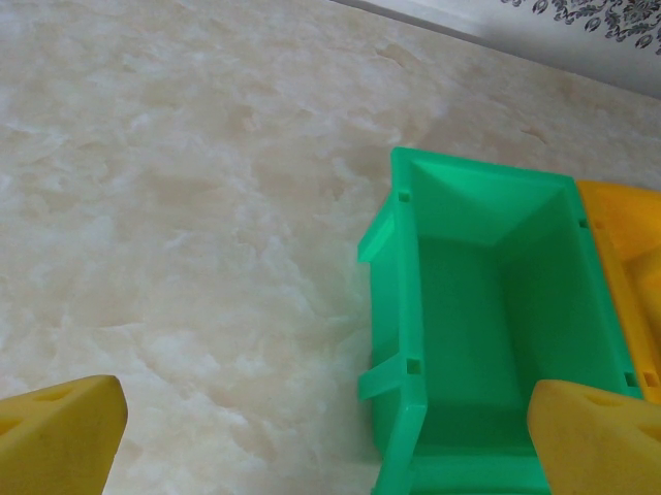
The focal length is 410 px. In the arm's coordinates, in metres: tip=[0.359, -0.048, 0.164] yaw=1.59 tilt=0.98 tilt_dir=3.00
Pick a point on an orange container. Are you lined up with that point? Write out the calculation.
Orange container: pixel (623, 211)
Where the gripper would land, going straight down: (261, 442)
Offset right in the picture ≈ 0.222 m
Offset up in the picture ≈ 0.138 m
Picture right, in the arm's axes = (cos(yaw), sin(yaw)) = (cos(1.59), sin(1.59)) = (-0.019, 1.000)
Picture up, in the arm's axes = (-sin(yaw), cos(yaw)) = (-1.000, -0.019)
Move = offset right × picture right + offset up × picture up = 0.222 × (-0.019, 1.000) + 0.138 × (-1.000, -0.019) = (-0.142, 0.219) m
New position = tip + move = (0.359, -0.048) + (-0.142, 0.219) = (0.217, 0.171) m
Length of the move = √((-0.142)² + 0.219²) = 0.261 m
Lined up (within 0.02 m)? 0.261 ≥ 0.02, so no
